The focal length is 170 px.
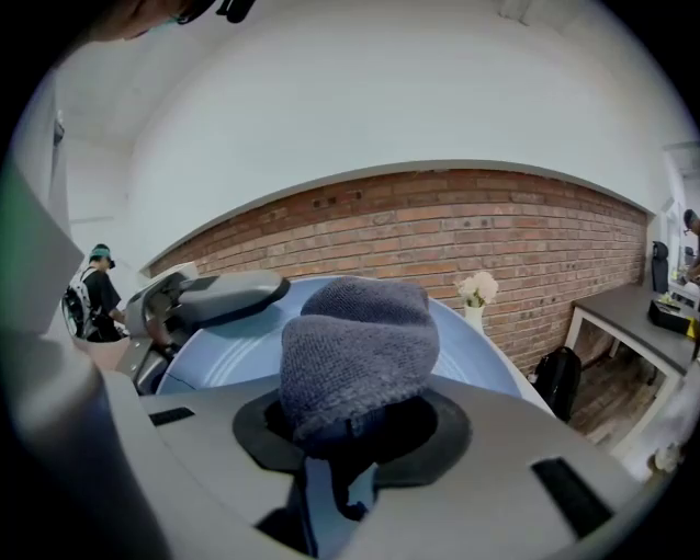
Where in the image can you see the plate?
(482,356)

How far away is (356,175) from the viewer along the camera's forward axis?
1.964 ft

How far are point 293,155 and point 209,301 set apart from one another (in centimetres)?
70.6

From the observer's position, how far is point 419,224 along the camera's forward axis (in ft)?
2.19

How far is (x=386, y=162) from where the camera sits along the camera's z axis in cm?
51.0

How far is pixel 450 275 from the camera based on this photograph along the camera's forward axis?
68.0cm

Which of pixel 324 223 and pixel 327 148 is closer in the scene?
pixel 327 148

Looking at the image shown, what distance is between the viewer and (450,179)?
0.60 meters

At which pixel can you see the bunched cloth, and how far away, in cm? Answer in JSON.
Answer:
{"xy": [356, 352], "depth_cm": 6.6}

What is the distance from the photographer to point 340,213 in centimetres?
72.7

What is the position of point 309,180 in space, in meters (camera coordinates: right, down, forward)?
(-0.154, -0.384, 0.575)

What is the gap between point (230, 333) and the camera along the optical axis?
0.362 feet

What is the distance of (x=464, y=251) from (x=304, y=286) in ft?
2.48

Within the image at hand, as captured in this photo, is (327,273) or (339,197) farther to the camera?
(327,273)

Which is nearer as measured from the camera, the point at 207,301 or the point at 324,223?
the point at 207,301

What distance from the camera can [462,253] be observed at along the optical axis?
2.134 feet

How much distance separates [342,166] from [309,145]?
169 millimetres

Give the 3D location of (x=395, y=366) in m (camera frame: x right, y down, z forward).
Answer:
(0.019, 0.036, 0.063)

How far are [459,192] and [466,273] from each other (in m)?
0.36
